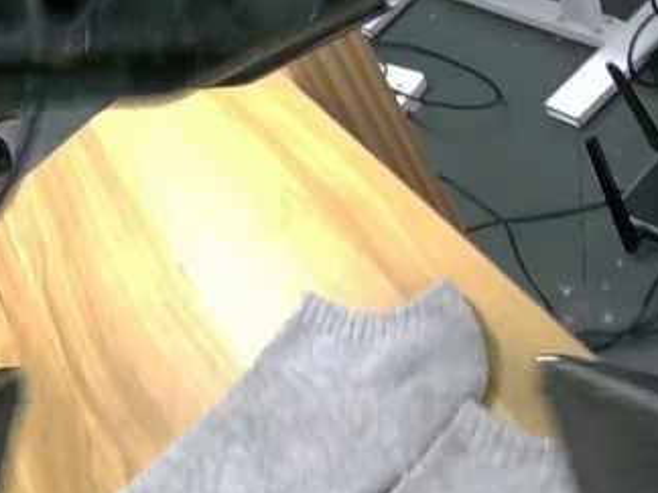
Input: Point to the grey socks. Answer can't see it if you can't see it.
Output: [338, 429]
Input: How far off is the surface at [82, 435] from the surface at [504, 311]? Roughly is fine.
Output: around 20 centimeters
